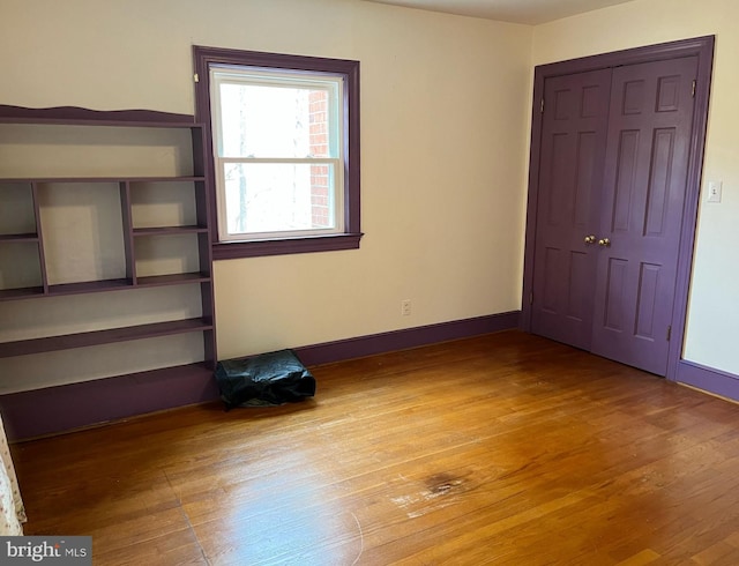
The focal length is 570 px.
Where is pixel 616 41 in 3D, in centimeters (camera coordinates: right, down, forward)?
(173, -170, 400)

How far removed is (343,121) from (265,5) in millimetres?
879

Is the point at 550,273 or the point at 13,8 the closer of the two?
the point at 13,8

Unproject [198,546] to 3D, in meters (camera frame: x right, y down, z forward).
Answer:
(-0.67, 1.03, 2.22)

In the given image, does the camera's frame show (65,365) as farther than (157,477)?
Yes

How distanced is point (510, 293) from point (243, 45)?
3.01m

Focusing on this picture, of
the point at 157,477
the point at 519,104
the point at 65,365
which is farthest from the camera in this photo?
the point at 519,104

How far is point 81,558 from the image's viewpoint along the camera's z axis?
204 cm

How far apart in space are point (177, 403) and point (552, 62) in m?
3.76

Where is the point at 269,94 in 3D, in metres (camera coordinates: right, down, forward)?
(-0.66, -1.24, 3.76)

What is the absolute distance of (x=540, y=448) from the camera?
9.77 ft

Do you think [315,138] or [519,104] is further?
[519,104]

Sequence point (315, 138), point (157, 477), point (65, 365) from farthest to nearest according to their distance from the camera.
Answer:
1. point (315, 138)
2. point (65, 365)
3. point (157, 477)

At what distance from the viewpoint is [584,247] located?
441 centimetres

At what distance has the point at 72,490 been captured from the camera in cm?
259

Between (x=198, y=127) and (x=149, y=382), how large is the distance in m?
1.52

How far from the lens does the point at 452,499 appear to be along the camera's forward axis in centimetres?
254

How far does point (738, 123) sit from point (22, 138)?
4064 millimetres

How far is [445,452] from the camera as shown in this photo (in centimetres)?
295

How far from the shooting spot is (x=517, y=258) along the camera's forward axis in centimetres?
504

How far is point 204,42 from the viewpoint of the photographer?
3420 mm

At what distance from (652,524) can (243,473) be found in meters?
1.83

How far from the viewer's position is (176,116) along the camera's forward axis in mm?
3342
